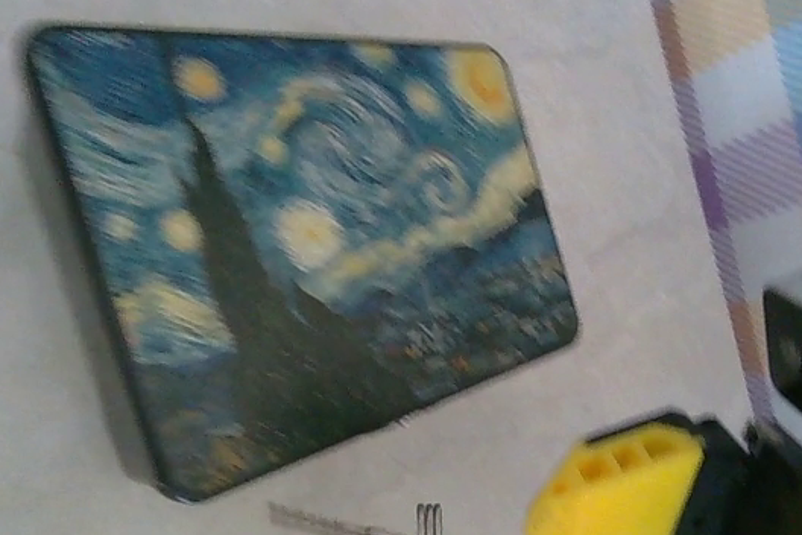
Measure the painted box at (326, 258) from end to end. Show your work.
Real size ~ 17.7 cm
Opposite edges: (254, 34), (380, 427)
Size in pixels = sqrt((380 - 254)**2 + (427 - 34)**2) = 413 px
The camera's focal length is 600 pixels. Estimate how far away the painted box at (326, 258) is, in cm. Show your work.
Distance from the camera = focal length * real size / size in pixels = 600 * 17.7 / 413 = 25.7 cm
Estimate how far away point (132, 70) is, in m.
0.220
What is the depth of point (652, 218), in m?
0.570
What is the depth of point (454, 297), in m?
0.298
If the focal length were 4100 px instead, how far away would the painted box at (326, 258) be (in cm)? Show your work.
Distance from the camera = focal length * real size / size in pixels = 4100 * 17.7 / 413 = 175.7 cm
